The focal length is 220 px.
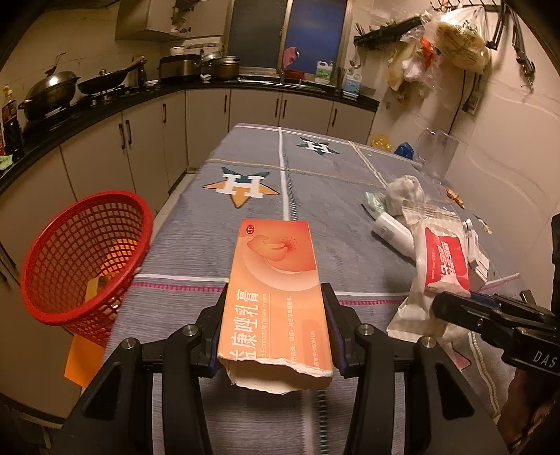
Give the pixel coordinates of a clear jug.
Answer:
(437, 154)

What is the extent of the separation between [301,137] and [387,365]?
54.8cm

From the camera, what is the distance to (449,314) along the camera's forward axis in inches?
3.95

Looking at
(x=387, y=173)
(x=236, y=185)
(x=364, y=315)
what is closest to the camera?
(x=364, y=315)

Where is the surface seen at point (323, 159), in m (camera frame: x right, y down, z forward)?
(0.097, -0.156, 0.429)

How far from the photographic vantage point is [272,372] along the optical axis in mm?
73

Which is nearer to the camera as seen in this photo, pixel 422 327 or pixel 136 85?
pixel 422 327

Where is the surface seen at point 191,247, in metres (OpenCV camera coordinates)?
(-0.084, 0.014, 0.197)

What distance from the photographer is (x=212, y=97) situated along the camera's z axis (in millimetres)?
1286

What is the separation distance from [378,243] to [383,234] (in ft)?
0.042

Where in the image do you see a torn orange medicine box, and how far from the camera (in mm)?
(276, 280), 106 mm

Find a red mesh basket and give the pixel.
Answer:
[84, 252]

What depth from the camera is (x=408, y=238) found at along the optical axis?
0.228m

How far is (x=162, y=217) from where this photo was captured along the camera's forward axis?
1264 millimetres

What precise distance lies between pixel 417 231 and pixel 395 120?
1.315 meters

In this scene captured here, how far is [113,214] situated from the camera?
251mm

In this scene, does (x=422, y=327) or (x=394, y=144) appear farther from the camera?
(x=394, y=144)

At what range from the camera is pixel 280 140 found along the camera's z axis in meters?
0.476

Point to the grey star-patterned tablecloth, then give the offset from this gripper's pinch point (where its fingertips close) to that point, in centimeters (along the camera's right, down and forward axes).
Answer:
(315, 175), offset (6.4, -13.5, 23.0)

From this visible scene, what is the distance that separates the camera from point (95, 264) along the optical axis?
0.260 metres

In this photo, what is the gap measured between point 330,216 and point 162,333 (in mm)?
230
